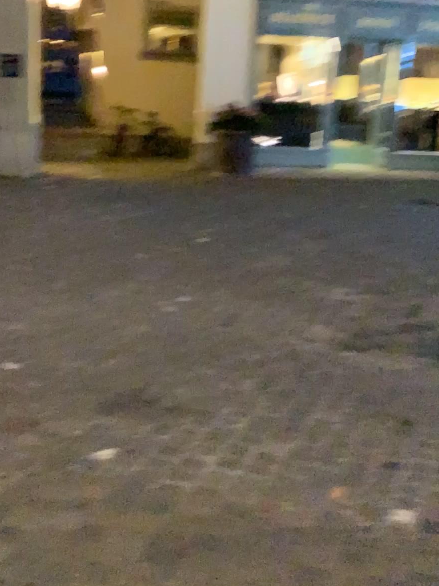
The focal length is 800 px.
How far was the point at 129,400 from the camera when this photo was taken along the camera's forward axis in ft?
10.9

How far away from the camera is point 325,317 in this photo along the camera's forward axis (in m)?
4.73

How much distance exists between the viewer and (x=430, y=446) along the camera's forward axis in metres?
3.12

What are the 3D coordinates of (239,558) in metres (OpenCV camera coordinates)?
(0.05, 0.75, 2.30)

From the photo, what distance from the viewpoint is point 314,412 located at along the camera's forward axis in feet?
11.1

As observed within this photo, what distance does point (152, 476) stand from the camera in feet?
8.93

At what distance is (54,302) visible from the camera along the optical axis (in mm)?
4603

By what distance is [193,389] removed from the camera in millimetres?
3505

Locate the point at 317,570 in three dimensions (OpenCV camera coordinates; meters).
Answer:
(0.27, 0.77, 2.28)

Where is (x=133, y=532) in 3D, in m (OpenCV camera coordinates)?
(-0.25, 0.70, 2.38)

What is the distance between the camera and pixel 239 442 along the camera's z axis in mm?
3024

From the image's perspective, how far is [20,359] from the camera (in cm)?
369
